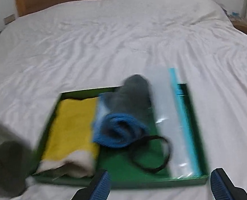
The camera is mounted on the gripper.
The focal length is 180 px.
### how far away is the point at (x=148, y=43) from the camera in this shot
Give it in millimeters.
That's 538 millimeters.

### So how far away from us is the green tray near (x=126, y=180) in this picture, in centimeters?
It's roughly 20.0 centimeters from the lens.

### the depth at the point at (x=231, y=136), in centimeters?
23.2 centimeters, roughly.

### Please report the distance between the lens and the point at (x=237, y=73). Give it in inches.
Roughly 14.3 inches.

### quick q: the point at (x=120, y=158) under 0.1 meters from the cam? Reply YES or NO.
NO

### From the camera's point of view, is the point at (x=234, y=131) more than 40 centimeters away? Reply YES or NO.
NO

